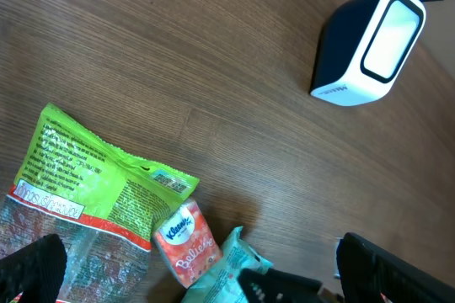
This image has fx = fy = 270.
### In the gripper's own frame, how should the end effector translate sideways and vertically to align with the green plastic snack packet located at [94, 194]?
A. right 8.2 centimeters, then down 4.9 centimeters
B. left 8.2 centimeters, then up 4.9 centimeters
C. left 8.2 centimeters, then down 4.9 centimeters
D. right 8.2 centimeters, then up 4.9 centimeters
C

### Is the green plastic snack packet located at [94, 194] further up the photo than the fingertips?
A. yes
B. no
A

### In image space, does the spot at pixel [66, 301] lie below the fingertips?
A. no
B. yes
B

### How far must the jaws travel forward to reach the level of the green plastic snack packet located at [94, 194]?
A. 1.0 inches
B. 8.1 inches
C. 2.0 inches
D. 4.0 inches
D

